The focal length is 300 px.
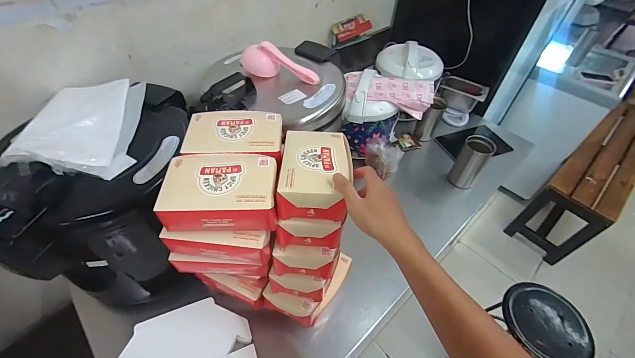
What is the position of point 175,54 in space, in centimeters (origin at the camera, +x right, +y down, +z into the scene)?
(-38.8, -33.8, 81.5)

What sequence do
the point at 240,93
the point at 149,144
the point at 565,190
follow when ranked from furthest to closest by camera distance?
1. the point at 565,190
2. the point at 240,93
3. the point at 149,144

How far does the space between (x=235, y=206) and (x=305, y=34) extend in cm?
83.3

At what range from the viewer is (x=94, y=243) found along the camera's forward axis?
59.5cm

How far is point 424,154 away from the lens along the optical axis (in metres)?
1.151

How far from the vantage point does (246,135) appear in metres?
0.554

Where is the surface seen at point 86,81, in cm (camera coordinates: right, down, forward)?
(-54.5, -22.9, 70.5)

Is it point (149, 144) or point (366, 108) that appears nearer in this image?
point (149, 144)

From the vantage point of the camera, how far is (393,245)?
0.387 metres

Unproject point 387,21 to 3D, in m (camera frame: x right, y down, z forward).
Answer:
(0.312, -0.697, 1.322)

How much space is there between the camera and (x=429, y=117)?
1072 mm

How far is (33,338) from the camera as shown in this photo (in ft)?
2.983

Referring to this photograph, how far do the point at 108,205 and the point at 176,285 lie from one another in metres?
0.274

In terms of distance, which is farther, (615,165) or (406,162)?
(615,165)

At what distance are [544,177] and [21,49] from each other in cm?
218.5

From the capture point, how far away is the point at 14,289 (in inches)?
34.77

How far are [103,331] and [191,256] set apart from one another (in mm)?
367

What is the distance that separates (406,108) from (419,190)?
0.296 metres

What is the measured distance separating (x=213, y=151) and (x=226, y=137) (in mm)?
39

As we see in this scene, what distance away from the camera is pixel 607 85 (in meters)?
1.452

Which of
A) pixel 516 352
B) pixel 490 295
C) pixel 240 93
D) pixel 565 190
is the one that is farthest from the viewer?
pixel 490 295

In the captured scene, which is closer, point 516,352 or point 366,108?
point 516,352

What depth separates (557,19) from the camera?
4.307 feet
